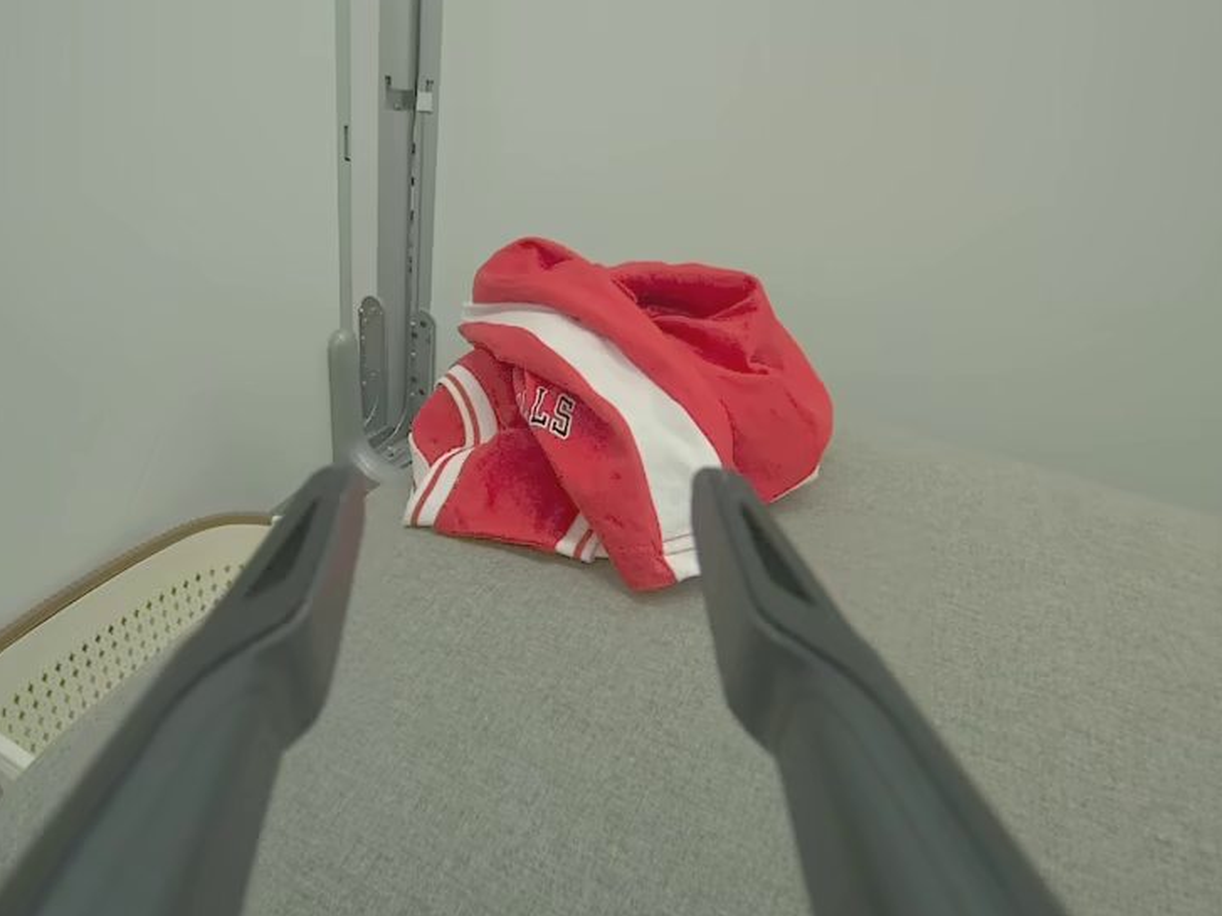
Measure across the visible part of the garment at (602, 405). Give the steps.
Physical span ≈ 20.6 cm
Edge pixels: (454, 364), (817, 465)
Span in the image = √((817 − 454)² + (465 − 364)²) = 377 px
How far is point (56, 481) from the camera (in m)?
0.61
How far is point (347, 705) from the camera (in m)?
0.29
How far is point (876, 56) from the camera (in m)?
0.69
